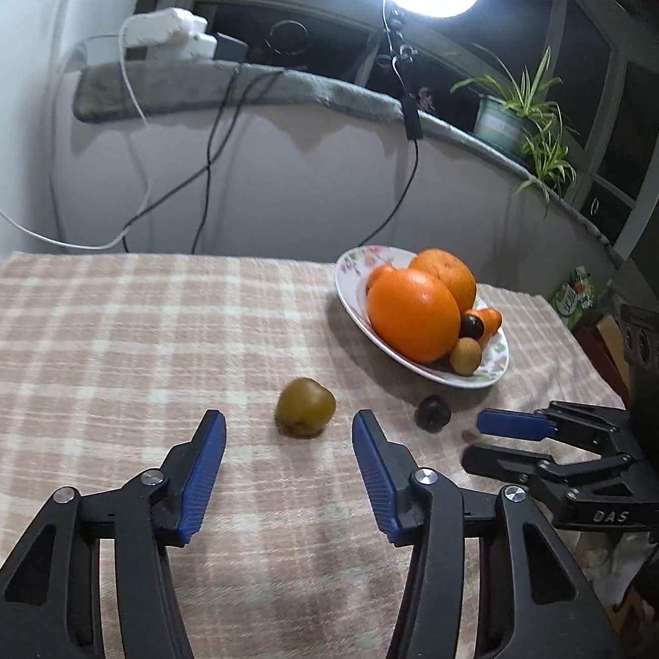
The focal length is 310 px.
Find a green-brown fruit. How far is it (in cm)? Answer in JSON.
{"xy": [304, 406], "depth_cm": 16.7}
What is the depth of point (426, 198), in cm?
44.1
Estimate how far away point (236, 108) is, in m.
0.307
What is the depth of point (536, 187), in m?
0.423
